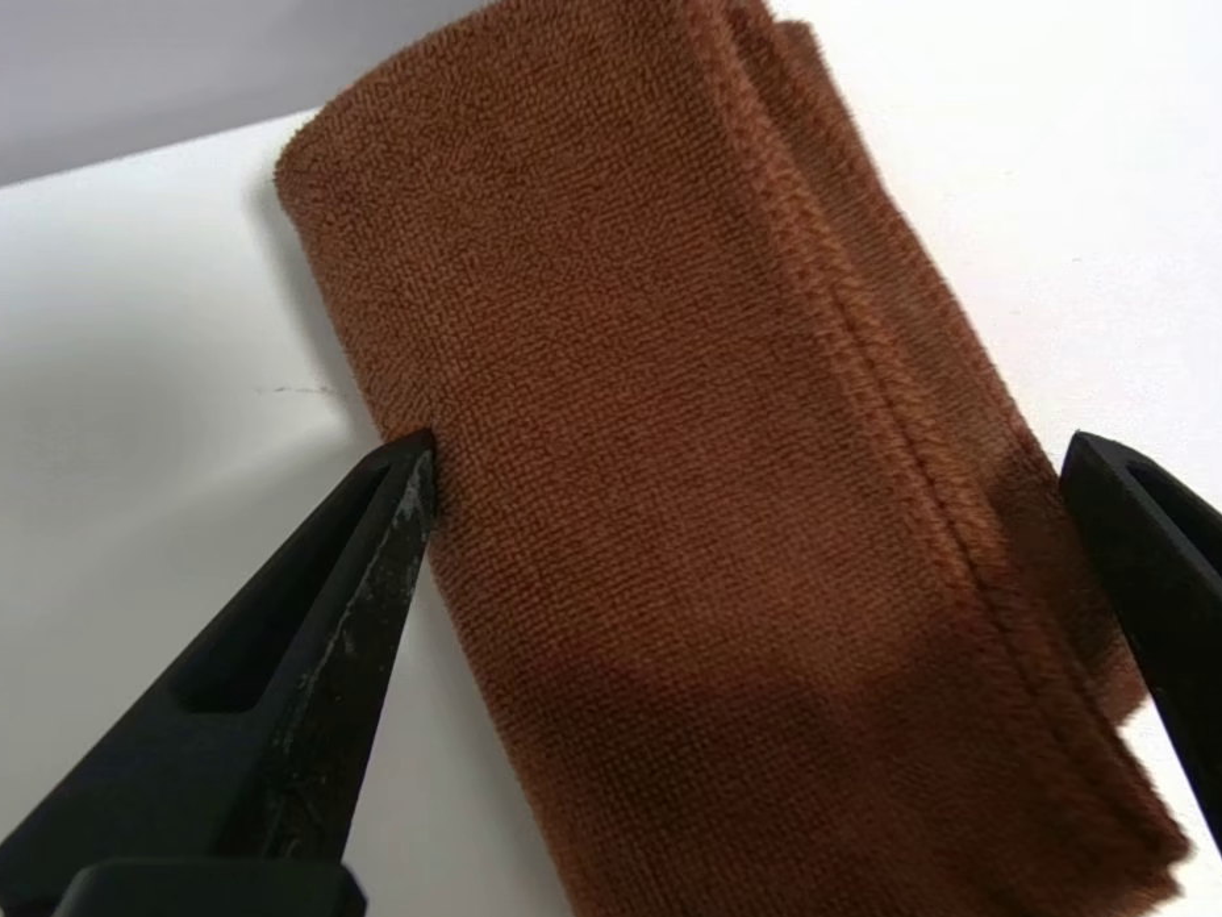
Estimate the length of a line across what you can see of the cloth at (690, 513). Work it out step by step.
Actual size ≈ 9.5 cm
Opposite edges: (451, 614), (1003, 383)
Size in pixels = √((1003 - 451)² + (614 - 383)²) = 598 px
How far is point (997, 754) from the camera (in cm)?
11.0
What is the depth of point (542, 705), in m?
0.118
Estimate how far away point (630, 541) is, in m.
0.117
